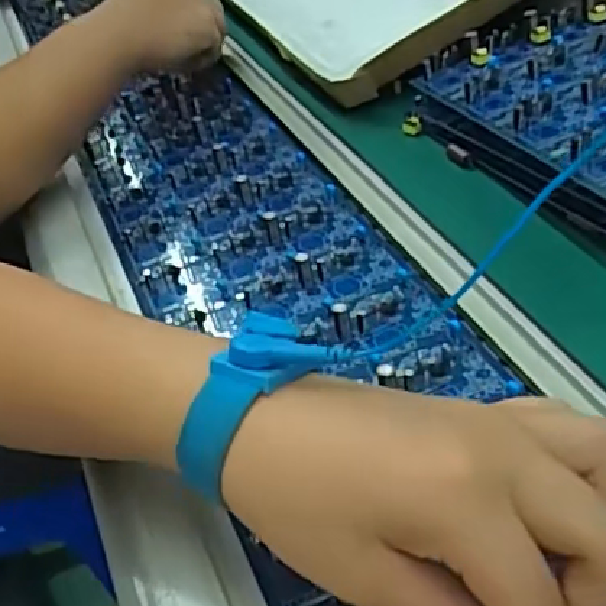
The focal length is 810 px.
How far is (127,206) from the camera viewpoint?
0.537 metres

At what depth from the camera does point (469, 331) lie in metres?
0.390

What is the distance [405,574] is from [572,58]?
344 mm

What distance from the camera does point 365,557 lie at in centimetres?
23.4

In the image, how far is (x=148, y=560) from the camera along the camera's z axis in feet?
1.031

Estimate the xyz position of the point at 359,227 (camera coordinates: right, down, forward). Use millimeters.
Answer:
(33, -43, 469)

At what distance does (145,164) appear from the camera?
1.905ft

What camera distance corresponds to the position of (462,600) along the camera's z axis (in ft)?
0.764

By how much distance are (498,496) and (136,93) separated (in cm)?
53.3

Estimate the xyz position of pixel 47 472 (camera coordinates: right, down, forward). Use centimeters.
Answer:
(-24.1, 16.1, 75.9)

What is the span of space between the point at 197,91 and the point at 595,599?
1.668ft

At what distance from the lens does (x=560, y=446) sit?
238 mm

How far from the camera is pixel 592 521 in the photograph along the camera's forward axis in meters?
0.228

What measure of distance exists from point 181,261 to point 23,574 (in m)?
0.936

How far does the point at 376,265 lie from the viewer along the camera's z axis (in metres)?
0.442

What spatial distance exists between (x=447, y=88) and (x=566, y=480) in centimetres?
32.1

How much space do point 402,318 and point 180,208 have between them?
18.8cm

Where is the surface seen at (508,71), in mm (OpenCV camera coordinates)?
(121, -136, 483)
